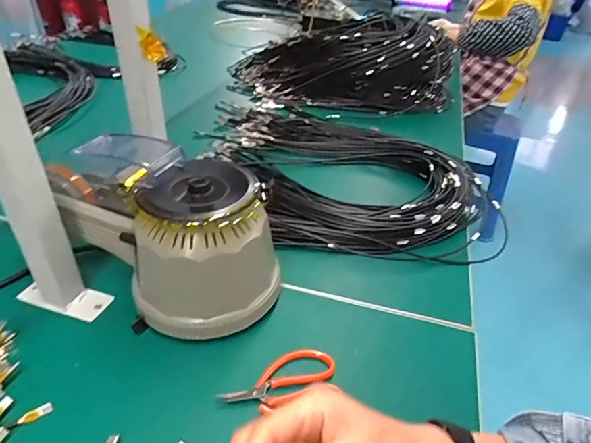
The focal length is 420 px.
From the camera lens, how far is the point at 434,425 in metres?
0.285

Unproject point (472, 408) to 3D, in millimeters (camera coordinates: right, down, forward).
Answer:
(202, 214, 466)

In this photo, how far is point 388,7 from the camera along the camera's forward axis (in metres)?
2.334

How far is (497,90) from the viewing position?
1.560m

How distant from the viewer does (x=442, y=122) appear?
3.408 ft

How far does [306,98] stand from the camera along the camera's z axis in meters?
1.053

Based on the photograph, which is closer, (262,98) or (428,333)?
(428,333)

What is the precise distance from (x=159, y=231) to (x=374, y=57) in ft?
2.556

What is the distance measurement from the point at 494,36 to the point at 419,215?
3.285ft

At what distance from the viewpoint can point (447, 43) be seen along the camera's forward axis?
3.257 ft

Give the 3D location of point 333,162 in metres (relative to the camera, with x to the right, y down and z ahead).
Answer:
(0.076, -0.115, 0.815)

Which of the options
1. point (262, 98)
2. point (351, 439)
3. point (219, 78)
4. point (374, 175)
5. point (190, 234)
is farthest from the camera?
point (219, 78)

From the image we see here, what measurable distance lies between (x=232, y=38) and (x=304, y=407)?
137.8cm

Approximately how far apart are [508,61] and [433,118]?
2.201 feet

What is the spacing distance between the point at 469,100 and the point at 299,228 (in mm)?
1288

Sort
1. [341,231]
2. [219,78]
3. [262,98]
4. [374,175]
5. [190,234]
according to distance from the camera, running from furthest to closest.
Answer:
[219,78], [262,98], [374,175], [341,231], [190,234]

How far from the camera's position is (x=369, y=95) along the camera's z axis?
1.042 m

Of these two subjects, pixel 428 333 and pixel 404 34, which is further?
pixel 404 34

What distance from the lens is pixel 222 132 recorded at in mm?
877

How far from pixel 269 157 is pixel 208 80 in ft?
2.636

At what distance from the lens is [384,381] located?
0.489 meters

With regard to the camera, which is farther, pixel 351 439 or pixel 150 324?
pixel 150 324

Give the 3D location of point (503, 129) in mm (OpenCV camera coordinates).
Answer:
(844, -374, 1646)
